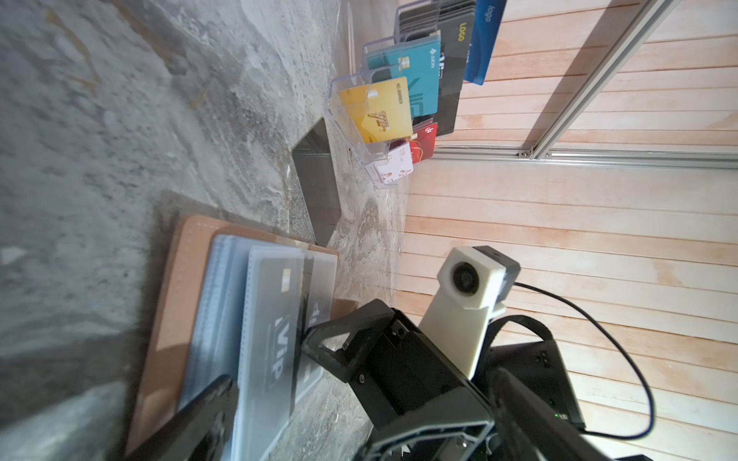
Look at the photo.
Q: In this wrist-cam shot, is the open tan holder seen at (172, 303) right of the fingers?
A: No
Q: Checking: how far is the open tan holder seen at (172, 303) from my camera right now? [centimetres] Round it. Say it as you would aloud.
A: Eight centimetres
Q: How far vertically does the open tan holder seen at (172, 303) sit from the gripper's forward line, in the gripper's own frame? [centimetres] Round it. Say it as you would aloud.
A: Up three centimetres
